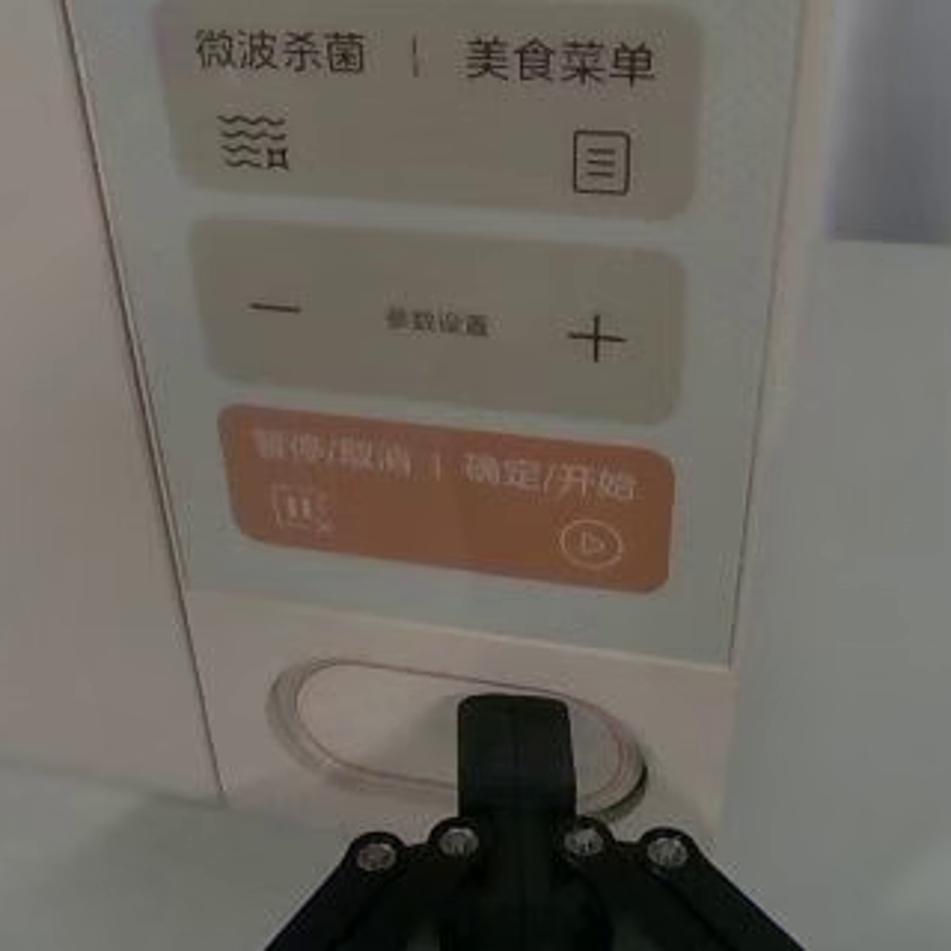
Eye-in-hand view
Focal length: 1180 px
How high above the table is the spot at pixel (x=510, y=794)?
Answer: about 69 mm
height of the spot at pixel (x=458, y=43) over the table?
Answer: about 148 mm
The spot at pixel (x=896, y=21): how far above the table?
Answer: about 51 mm
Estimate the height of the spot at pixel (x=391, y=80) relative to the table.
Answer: about 144 mm
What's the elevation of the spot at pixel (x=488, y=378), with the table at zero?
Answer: about 108 mm
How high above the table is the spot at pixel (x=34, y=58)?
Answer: about 144 mm
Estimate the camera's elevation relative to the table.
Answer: about 186 mm
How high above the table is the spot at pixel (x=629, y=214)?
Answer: about 131 mm
